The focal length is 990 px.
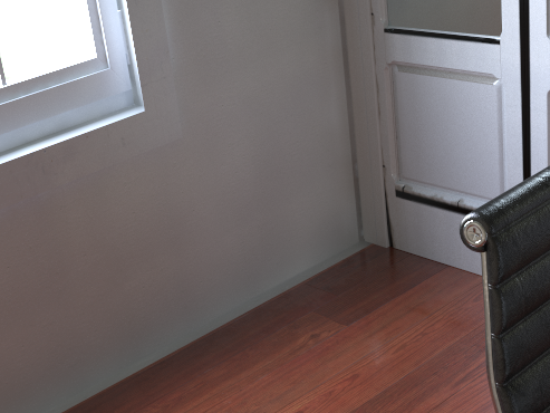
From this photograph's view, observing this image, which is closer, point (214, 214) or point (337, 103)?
point (214, 214)

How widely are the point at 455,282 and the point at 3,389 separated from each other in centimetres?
135

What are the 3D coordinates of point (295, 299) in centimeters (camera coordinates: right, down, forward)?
(6, 28, 300)

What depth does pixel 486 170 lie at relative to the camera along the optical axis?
2.88 meters

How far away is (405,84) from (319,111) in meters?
0.28

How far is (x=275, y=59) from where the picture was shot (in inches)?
114

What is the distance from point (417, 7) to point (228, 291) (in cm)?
100

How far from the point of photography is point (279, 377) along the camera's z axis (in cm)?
262

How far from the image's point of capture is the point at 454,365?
102 inches

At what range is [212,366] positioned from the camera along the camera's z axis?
8.86 feet

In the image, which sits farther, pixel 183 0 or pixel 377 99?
pixel 377 99

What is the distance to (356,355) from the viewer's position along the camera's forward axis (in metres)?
2.68

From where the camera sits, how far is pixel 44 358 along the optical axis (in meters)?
2.57

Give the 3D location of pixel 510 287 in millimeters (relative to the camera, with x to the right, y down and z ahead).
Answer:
(230, 80, 996)

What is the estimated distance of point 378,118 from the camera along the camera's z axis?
309 cm

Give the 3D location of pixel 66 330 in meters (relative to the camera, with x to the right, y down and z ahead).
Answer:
(-0.56, 0.33, 2.60)

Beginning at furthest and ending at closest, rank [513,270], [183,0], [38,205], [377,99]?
1. [377,99]
2. [183,0]
3. [38,205]
4. [513,270]

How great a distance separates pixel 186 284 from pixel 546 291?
6.24ft

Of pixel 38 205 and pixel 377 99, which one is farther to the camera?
pixel 377 99

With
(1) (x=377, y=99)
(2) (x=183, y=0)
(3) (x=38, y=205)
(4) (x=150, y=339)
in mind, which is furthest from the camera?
(1) (x=377, y=99)

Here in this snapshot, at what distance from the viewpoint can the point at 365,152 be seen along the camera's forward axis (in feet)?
10.4

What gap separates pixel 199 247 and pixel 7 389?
69cm

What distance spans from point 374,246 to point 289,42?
760mm
